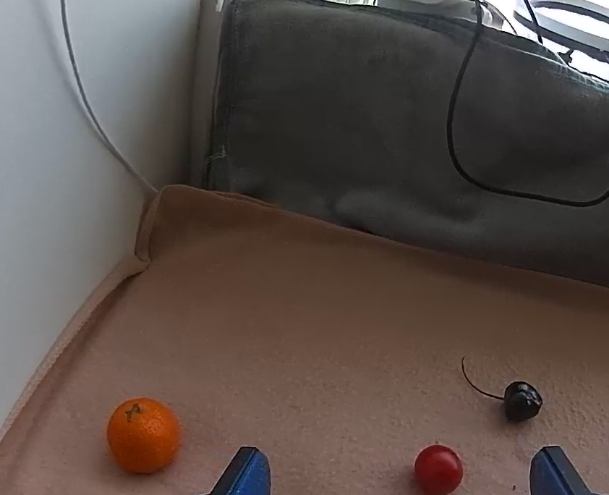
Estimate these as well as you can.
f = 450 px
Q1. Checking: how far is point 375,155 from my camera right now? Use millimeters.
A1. 354

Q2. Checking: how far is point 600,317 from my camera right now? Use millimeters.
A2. 324

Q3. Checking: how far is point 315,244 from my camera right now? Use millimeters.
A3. 367

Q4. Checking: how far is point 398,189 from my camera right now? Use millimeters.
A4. 362

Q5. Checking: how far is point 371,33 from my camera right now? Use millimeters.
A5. 313

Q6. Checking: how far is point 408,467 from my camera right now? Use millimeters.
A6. 202

